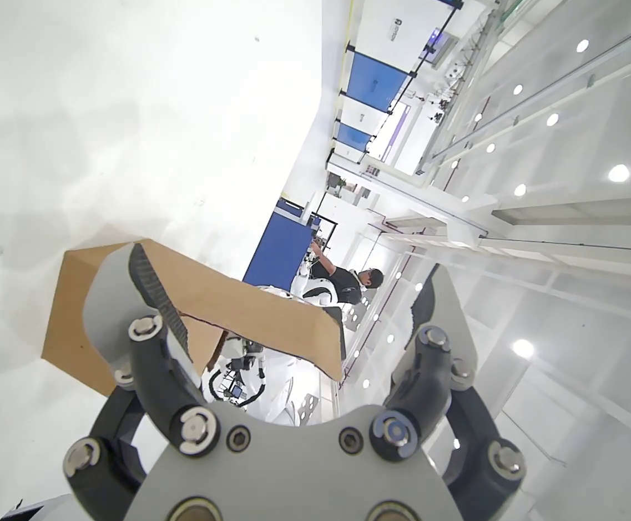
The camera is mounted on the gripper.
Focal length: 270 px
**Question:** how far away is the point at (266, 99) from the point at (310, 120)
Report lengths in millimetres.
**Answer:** 329

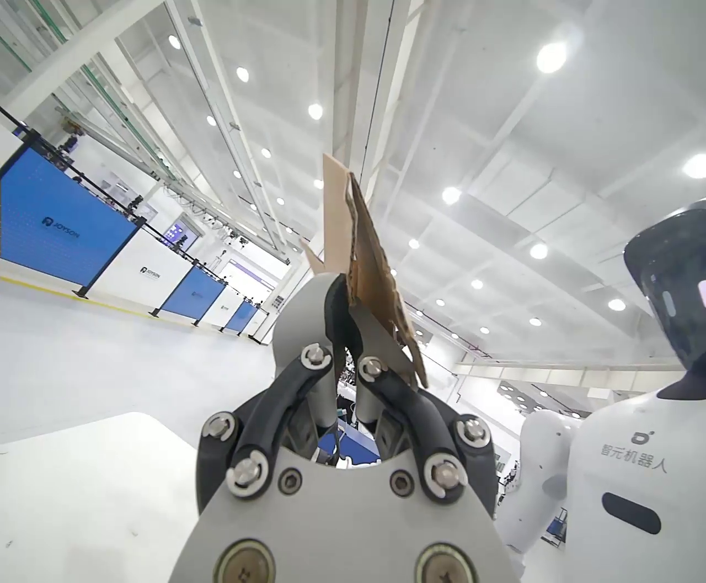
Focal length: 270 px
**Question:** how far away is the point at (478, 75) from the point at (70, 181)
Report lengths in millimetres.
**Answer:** 7524

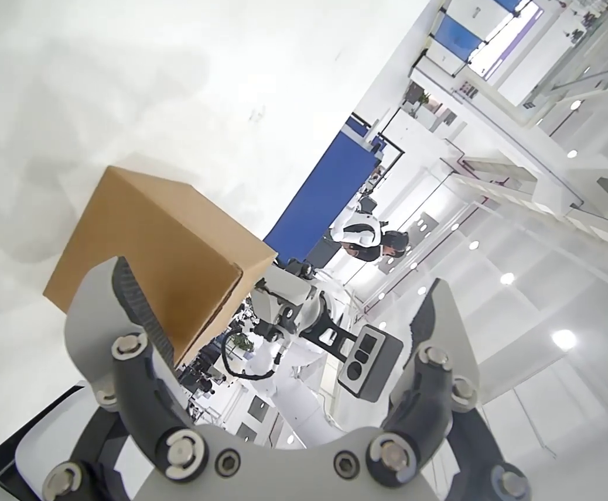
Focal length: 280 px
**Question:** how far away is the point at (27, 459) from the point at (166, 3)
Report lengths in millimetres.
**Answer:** 474

